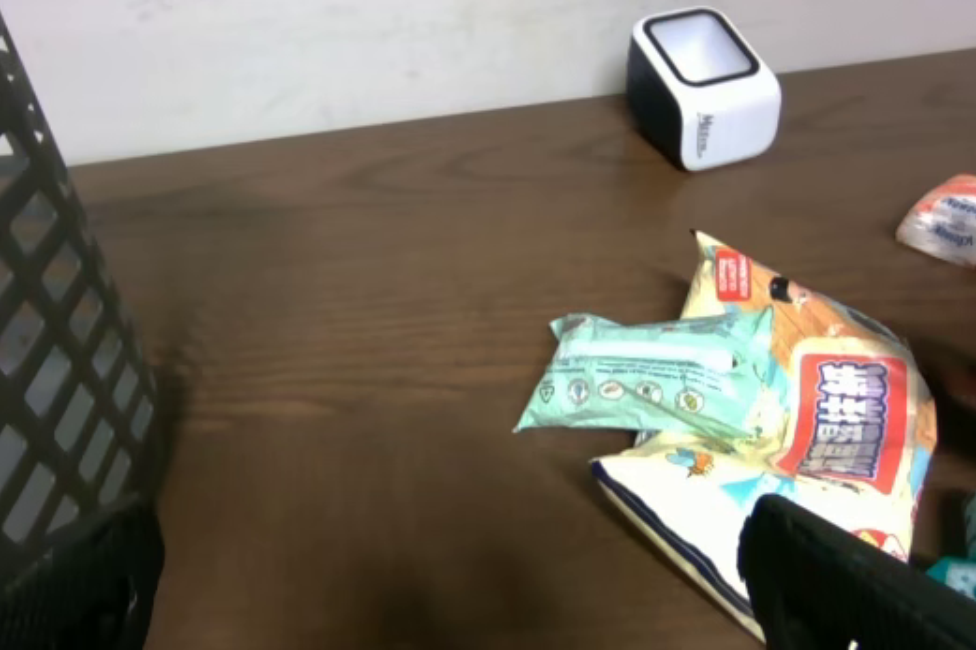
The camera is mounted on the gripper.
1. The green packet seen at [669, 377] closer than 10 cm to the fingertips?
No.
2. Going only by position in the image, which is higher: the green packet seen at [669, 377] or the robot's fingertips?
In the image, the green packet seen at [669, 377] appears higher than the robot's fingertips.
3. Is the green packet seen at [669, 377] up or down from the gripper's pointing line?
It's down in the gripper's frame.
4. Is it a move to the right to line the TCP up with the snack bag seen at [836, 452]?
Yes.
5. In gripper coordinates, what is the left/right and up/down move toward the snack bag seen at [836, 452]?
You'd move 0.167 m to the right and 0.095 m down.
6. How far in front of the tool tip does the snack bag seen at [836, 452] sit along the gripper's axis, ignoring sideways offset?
About 0.135 m, forward only.
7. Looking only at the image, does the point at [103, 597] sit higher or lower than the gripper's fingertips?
The point at [103, 597] is lower in the image.
